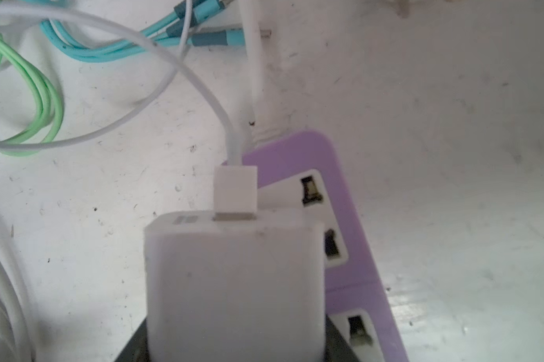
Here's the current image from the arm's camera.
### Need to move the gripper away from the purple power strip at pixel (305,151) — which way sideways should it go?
Left.

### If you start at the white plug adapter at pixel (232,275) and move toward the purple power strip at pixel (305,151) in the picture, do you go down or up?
Up.

